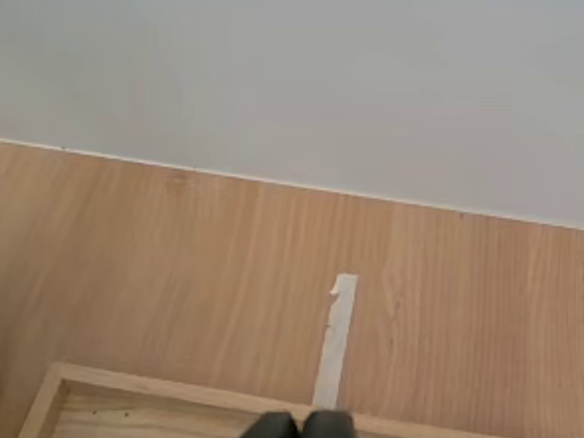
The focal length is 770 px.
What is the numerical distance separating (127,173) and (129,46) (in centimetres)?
9.5

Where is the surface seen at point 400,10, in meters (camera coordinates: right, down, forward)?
(0.051, -0.097, 0.357)

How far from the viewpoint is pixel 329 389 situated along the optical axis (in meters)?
0.393

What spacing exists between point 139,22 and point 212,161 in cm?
10.3

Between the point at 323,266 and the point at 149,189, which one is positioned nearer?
the point at 323,266

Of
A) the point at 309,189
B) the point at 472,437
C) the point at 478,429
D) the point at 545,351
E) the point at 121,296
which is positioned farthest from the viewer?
the point at 309,189

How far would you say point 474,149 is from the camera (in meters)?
0.418

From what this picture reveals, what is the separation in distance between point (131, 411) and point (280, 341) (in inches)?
3.22

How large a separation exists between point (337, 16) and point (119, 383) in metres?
0.202

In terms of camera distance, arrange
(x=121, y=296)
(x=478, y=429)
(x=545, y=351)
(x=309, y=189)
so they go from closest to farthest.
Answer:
(x=478, y=429) → (x=545, y=351) → (x=121, y=296) → (x=309, y=189)

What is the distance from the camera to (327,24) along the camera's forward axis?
1.225 feet

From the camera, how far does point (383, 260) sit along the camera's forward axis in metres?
0.440

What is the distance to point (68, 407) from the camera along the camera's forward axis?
0.382m

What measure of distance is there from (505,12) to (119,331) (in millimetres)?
253

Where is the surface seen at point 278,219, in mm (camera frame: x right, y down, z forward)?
(-7, 0, 460)

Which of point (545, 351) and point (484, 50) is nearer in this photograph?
point (484, 50)

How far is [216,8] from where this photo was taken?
381 mm

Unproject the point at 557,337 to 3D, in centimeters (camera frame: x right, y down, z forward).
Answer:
(14.5, 6.5, 40.6)

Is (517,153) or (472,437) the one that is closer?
(472,437)

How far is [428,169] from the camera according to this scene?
440mm

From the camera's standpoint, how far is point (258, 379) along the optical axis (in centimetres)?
39.7

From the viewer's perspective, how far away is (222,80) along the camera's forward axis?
41.9 cm

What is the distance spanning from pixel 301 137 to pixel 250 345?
0.395 ft
